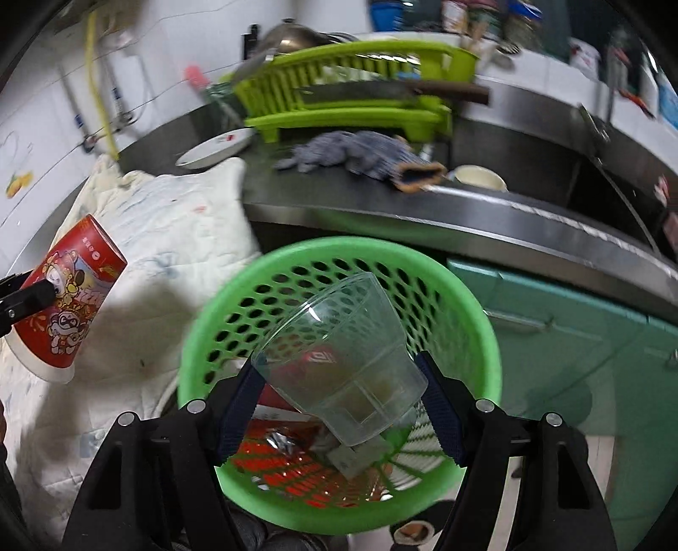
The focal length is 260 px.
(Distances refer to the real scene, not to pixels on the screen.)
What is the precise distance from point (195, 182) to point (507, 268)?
466 mm

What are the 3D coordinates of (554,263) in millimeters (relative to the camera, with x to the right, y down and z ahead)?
(216, -25, 193)

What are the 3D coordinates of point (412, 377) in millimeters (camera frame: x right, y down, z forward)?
(28, 34, 92)

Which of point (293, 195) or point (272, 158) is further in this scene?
point (272, 158)

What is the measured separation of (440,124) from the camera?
337 mm

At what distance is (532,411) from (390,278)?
542mm

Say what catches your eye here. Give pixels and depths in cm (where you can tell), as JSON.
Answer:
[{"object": "clear plastic cup", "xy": [343, 352]}, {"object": "sink", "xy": [529, 178], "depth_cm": 49.3}, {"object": "green perforated basket", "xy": [220, 331], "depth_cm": 24.3}]

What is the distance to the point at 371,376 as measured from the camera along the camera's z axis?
0.296 feet

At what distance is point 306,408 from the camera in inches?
3.63

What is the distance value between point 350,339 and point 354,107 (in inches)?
15.62

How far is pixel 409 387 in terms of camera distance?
91 millimetres

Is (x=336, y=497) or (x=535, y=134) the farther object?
(x=535, y=134)

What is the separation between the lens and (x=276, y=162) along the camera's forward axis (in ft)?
1.217

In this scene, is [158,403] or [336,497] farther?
[158,403]

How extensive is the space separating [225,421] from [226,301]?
0.639 ft

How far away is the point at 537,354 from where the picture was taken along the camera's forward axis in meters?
0.297

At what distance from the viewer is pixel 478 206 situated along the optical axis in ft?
0.777

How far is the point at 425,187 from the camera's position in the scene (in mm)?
264
